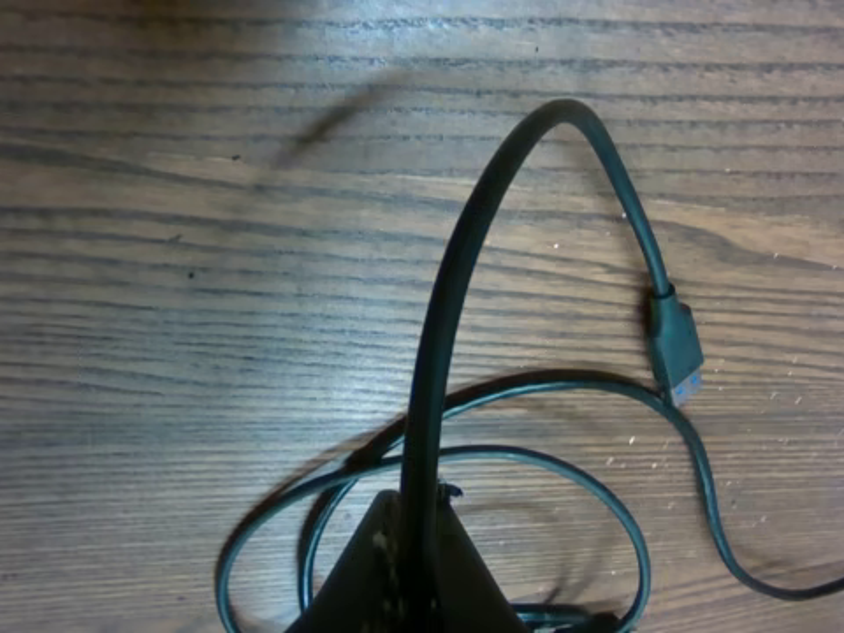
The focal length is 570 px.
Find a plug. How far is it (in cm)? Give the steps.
Location: (670, 327)
Opposite edges: (649, 352), (699, 339)
Apparent size = √((699 - 649)² + (352 - 339)²) = 52 px
Physical size ≈ 1.5 cm
Distance from the camera = focal length · physical size / apparent size = 570 · 1.5 / 52 = 16.4 cm
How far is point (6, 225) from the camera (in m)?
0.119
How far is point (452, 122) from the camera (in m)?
0.126
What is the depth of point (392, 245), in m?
0.139
